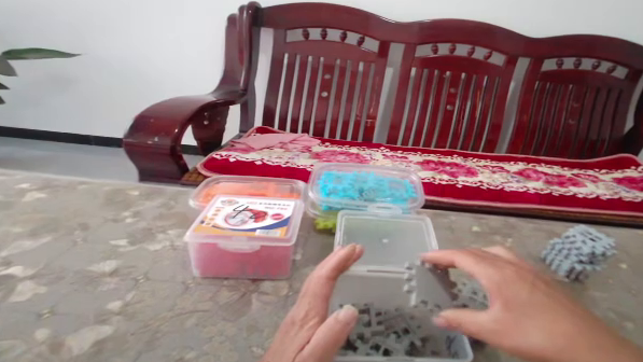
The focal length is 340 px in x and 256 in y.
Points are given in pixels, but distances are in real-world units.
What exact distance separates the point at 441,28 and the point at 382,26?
21.8 centimetres

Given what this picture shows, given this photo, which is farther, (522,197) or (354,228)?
(522,197)

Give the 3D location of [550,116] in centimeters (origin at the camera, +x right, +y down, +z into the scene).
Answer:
(92.3, -33.9, 122.5)

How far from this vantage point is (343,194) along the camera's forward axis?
0.495 meters

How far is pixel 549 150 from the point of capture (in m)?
1.287

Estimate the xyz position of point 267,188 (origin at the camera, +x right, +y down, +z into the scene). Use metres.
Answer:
(-0.083, 0.013, 0.567)

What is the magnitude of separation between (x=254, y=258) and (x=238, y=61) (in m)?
1.089

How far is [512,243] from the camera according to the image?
54.4 cm

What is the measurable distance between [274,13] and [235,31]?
0.554ft

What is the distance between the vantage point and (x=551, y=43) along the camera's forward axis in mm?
1096

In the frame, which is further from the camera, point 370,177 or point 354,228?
point 370,177

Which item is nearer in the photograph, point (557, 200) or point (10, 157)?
point (557, 200)

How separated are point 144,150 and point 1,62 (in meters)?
0.849

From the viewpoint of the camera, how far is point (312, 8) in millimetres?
1148

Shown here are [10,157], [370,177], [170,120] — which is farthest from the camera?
[10,157]

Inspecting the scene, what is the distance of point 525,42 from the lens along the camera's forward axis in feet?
3.597

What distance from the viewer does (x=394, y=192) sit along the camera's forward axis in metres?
0.495

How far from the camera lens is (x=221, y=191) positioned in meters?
0.563

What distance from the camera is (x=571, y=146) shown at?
1265mm

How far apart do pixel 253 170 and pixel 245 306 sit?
1.945 feet

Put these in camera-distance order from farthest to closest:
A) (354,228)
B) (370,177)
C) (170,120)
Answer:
(170,120)
(370,177)
(354,228)

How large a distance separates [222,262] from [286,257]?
7.6 cm

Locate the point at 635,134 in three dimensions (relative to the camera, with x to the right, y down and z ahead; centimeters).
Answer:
(128.8, -24.3, 121.1)
